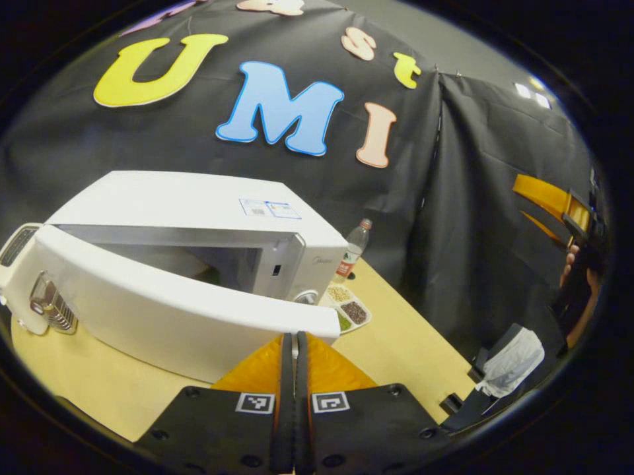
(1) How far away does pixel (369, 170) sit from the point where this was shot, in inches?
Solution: Somewhere near 30 inches.
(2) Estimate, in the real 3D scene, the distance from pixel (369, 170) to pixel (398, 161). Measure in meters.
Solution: About 0.18 meters, straight-line.
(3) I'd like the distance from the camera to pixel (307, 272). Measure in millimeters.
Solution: Close to 299 millimeters.
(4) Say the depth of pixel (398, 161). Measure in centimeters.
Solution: It's roughly 82 centimeters from the lens.
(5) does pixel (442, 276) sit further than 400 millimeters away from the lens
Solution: Yes
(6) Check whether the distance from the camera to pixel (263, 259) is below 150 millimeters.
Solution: No
